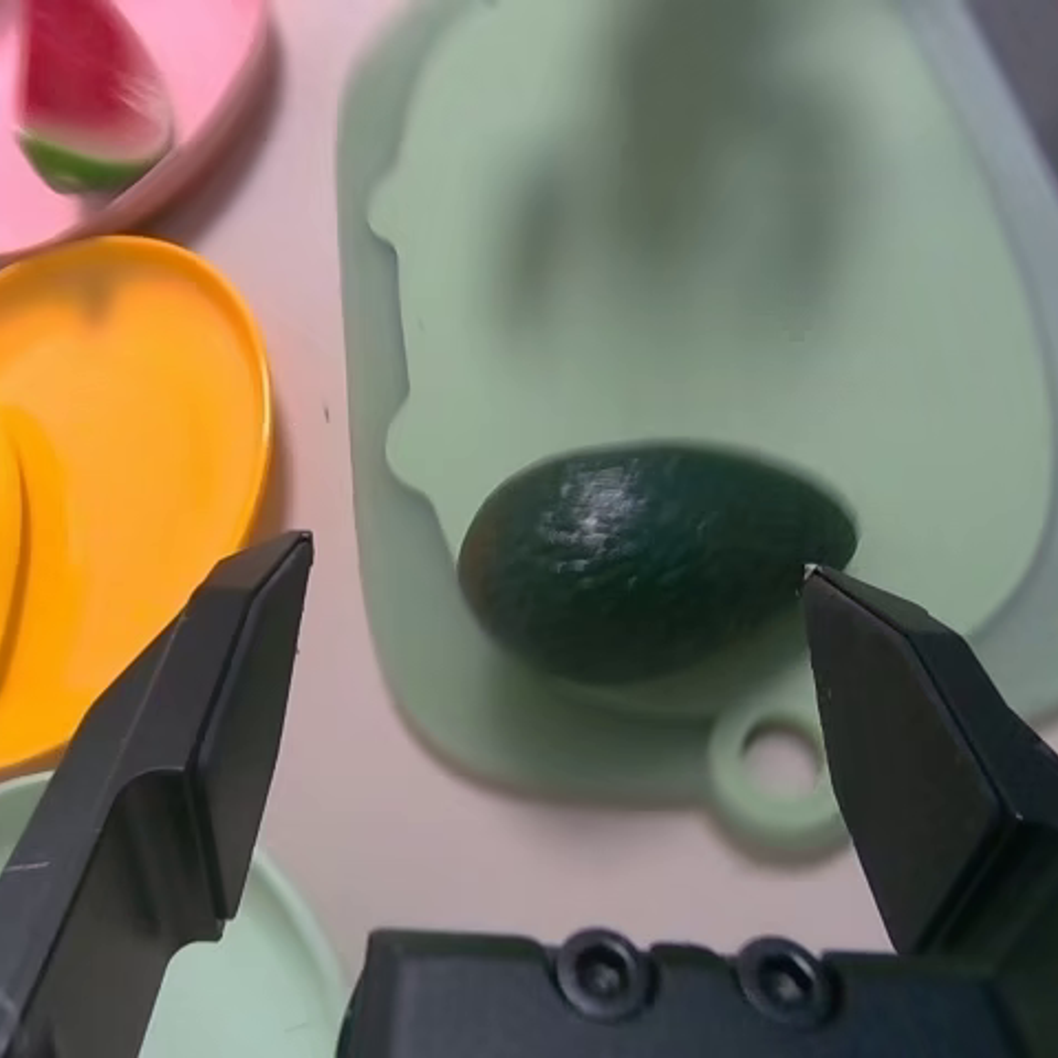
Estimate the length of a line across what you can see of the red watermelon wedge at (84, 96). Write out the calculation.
True size ≈ 5.8 cm
Edges: (20, 96), (166, 96)
Size in the image = 166 - 20 = 146 px
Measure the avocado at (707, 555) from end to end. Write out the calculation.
True size ≈ 8.9 cm
Edges: (462, 582), (856, 539)
Size in the image = √((856 - 462)² + (582 - 539)²) = 396 px
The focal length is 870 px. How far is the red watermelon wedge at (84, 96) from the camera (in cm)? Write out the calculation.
Distance from the camera = focal length × true size / size in the image = 870 × 5.8 / 146 = 34.6 cm
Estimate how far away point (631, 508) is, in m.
0.180
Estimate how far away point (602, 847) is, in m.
0.217
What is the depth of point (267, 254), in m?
0.338
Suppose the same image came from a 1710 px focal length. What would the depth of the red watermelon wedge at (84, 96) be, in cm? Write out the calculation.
Distance from the camera = focal length × true size / size in the image = 1710 × 5.8 / 146 = 67.9 cm
